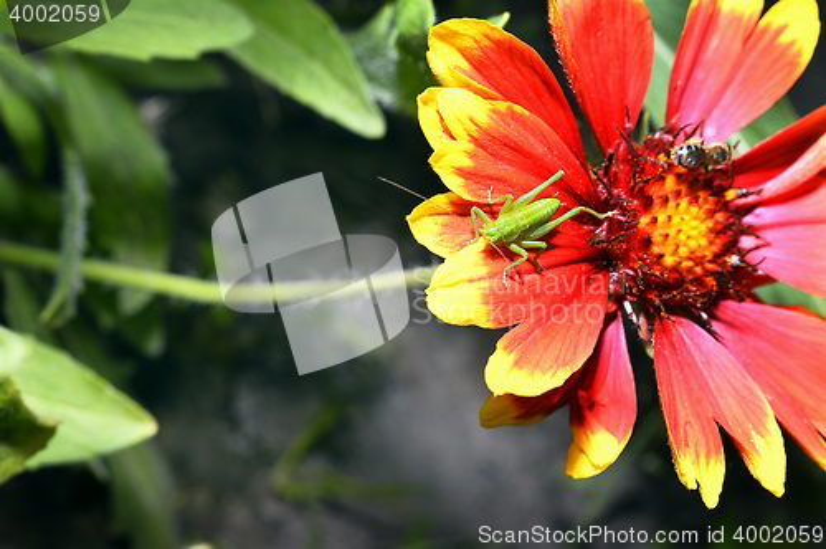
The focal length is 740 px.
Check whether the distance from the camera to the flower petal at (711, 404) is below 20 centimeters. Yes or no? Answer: yes
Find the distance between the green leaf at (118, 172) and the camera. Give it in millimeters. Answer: 152
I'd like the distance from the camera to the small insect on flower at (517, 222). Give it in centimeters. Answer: 8.6
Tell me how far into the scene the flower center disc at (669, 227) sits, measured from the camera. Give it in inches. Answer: 4.2
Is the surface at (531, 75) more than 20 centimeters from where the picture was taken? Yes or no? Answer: no
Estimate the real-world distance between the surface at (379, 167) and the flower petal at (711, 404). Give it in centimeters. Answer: 11.2
